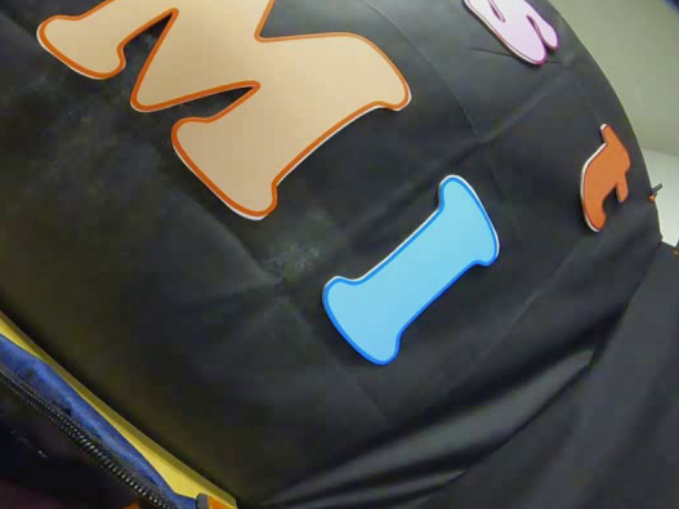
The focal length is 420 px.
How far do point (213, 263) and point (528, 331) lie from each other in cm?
56.2

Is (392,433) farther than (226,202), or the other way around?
(392,433)

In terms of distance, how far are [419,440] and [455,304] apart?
26.1 centimetres

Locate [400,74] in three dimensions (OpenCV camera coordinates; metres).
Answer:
(0.095, -0.259, 0.481)

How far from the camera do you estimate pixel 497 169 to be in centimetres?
58.5

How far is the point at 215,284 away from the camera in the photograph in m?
0.462

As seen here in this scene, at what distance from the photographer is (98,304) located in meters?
0.427

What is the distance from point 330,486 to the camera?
0.571m

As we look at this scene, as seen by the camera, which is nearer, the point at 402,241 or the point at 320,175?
the point at 320,175

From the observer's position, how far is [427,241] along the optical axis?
1.809 feet

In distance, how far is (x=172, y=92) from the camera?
1.307 ft

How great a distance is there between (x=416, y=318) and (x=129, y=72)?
1.651 ft

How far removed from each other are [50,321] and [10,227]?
0.150 metres

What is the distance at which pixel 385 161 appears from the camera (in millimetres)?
505

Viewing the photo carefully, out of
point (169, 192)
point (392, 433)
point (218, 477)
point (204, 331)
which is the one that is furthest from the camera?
point (392, 433)

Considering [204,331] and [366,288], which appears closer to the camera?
[204,331]

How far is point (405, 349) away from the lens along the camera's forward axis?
1.873ft

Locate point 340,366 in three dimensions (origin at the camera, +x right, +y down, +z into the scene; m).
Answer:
(0.006, 0.168, 0.536)

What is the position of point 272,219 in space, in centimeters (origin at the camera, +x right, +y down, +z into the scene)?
(-7.5, -4.6, 47.0)

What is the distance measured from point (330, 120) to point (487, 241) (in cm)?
30.4

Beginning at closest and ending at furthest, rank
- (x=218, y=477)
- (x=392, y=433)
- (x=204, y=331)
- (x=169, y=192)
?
(x=169, y=192) < (x=204, y=331) < (x=218, y=477) < (x=392, y=433)

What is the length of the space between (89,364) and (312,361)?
0.975 feet

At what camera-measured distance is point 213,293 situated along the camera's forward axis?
0.463m
